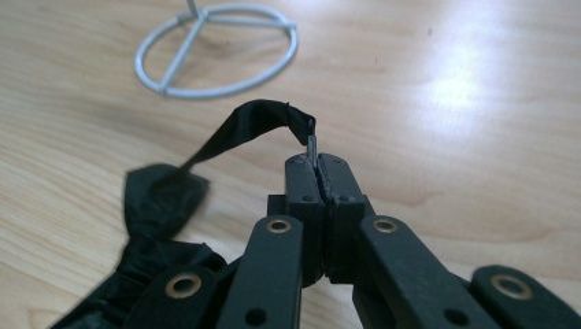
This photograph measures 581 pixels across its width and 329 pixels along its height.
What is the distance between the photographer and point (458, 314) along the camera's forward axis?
0.155 feet

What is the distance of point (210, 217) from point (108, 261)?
51 mm

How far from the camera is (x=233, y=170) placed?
6.75 inches

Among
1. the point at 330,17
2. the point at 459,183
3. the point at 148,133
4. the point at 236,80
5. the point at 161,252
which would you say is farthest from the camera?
the point at 330,17

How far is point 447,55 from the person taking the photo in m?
0.224

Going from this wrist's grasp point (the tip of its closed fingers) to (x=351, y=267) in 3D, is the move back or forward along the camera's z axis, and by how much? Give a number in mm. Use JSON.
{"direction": "back", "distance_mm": 31}

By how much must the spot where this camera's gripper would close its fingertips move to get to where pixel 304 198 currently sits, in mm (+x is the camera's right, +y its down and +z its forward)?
(-5, 3, -30)

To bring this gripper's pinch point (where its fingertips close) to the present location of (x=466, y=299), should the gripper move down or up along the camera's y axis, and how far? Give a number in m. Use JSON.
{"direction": "down", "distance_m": 0.016}

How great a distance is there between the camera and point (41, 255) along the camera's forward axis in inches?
5.79

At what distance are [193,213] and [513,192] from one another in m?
0.164

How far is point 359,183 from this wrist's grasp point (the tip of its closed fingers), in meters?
0.056

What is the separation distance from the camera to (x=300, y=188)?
0.086 m

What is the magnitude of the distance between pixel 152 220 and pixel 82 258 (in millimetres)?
37

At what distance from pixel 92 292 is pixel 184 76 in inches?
6.43

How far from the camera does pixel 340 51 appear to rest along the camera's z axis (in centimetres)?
23.8

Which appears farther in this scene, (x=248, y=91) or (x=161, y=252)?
(x=248, y=91)

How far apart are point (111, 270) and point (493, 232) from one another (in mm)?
177

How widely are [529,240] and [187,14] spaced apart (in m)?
0.315

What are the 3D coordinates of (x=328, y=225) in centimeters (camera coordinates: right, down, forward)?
(1.1, 1.7, 8.2)

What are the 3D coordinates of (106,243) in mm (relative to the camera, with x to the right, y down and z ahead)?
(-93, 40, 149)

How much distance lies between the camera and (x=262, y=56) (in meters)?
0.241

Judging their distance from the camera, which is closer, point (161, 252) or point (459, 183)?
point (161, 252)

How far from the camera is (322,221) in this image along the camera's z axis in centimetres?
8.2

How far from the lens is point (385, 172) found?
6.43 inches

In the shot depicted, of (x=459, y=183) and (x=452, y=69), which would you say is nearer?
(x=459, y=183)

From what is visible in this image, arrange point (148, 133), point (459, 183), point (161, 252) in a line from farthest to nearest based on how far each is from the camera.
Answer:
point (148, 133), point (459, 183), point (161, 252)

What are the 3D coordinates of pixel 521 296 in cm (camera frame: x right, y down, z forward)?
(4.1, 2.3, 5.2)
